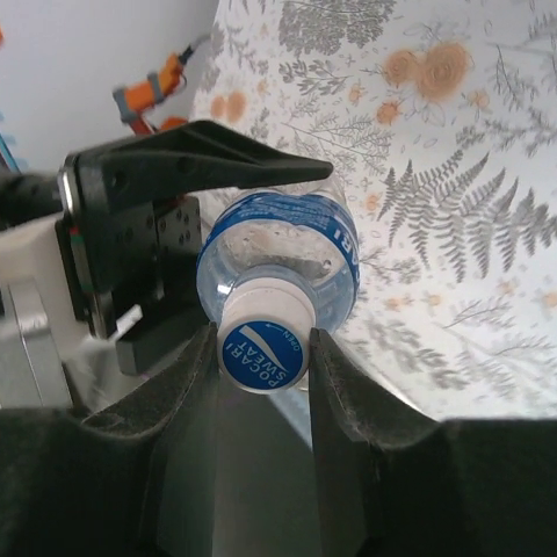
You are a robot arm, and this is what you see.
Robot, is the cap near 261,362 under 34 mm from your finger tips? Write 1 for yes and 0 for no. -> 1
